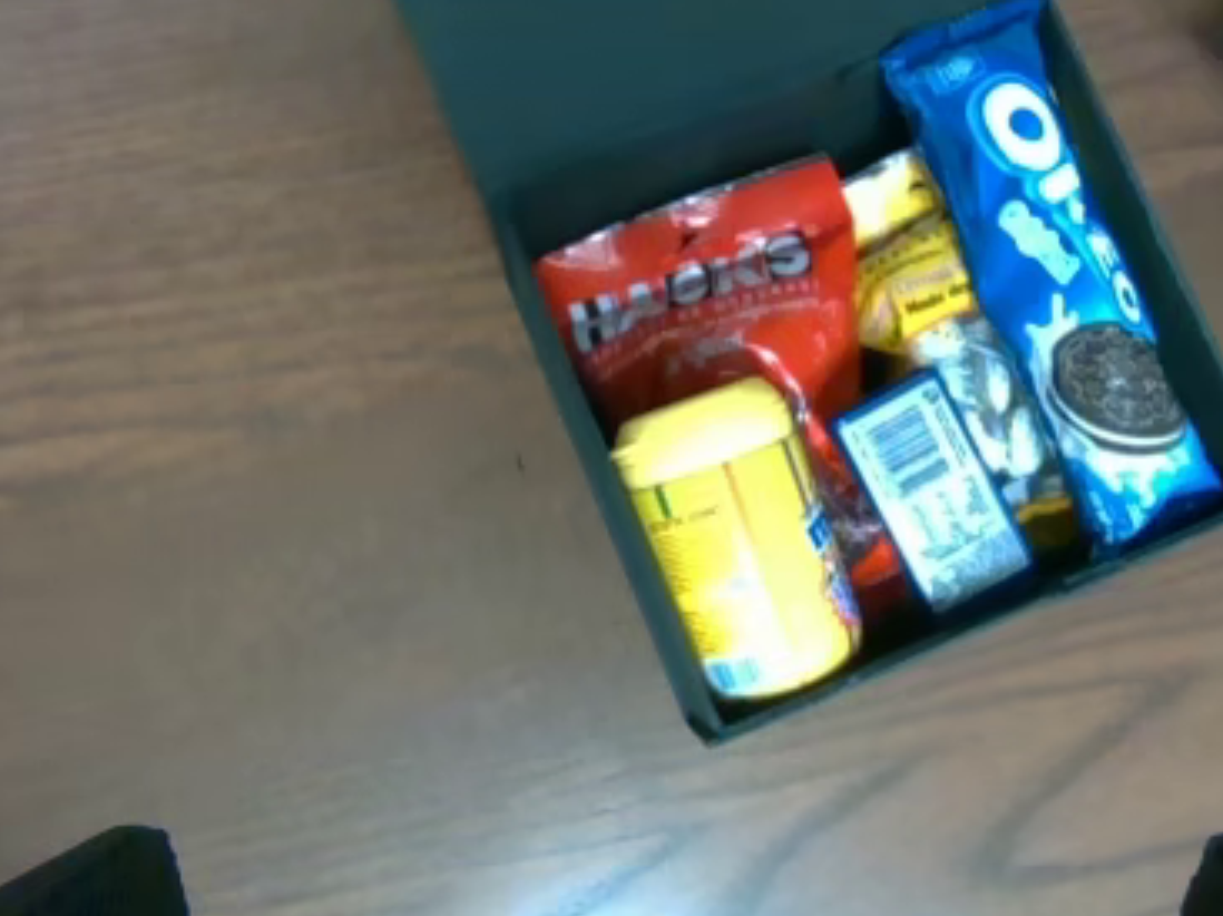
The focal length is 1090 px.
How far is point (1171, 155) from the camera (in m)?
0.434
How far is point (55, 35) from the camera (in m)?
0.413
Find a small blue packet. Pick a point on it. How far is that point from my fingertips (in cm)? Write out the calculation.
Where the fingertips would meet: pixel (662, 889), depth ≈ 9.5 cm
Small blue packet: pixel (1060, 305), depth ≈ 33.8 cm
Ahead = object depth - fingertip depth = 33.8 - 9.5 = 24.3 cm
Right of the fingertips ≈ 12.1 cm
Down from the fingertips ≈ -9.6 cm
Distance = sqrt(ahead^2 + right^2 + down^2) = sqrt(24.3^2 + 12.1^2 + (-9.6)^2) = 28.8 cm
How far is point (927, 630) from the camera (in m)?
0.348
